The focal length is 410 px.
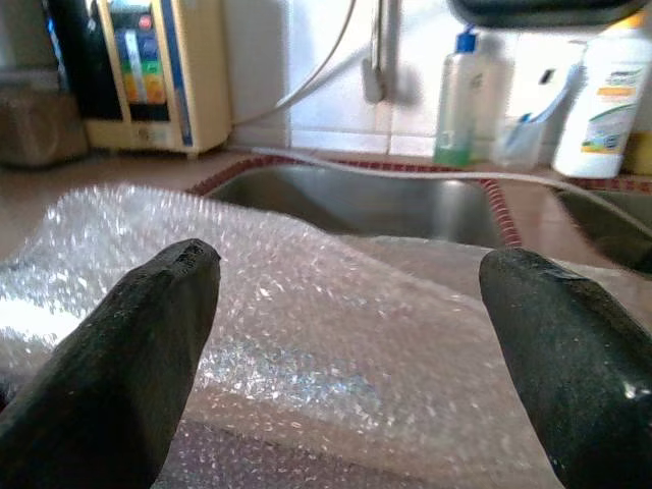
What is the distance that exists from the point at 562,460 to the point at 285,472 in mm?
235

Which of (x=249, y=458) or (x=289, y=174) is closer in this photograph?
(x=249, y=458)

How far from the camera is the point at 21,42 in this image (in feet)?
1.986

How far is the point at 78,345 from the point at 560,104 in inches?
27.97

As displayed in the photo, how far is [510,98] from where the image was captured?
669 mm

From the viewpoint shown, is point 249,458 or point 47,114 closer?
point 249,458

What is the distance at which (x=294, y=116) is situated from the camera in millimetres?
775

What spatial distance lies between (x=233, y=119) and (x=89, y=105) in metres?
0.248

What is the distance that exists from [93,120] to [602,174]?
2.707 feet

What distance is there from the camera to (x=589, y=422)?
0.208 feet

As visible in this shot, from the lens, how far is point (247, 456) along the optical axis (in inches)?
10.73

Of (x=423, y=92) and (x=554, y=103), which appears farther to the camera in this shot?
(x=423, y=92)

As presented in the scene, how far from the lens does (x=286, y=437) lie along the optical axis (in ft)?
0.812

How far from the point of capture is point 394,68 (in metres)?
0.695

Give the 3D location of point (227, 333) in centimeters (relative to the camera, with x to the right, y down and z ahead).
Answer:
(-6.3, 6.2, 26.7)

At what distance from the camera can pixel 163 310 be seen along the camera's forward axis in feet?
0.227

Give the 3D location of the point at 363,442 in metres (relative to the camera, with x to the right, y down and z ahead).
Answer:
(0.022, 0.115, 0.230)

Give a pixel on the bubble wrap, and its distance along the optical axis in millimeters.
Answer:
(307, 307), 276 millimeters
